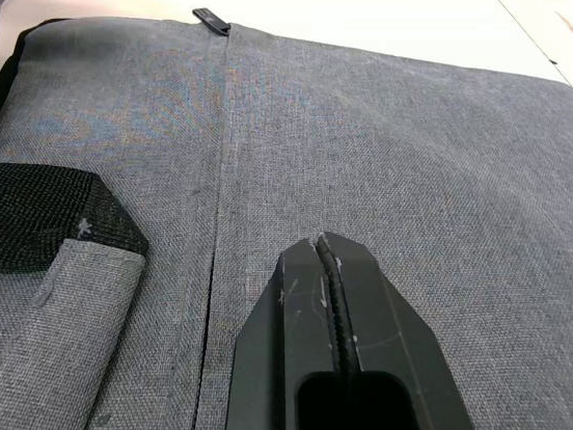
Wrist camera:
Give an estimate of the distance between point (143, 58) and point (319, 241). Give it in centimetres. Around 12.0 centimetres
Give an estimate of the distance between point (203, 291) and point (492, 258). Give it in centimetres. Around 7.6 centimetres
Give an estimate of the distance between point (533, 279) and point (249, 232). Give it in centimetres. Around 7.6 centimetres
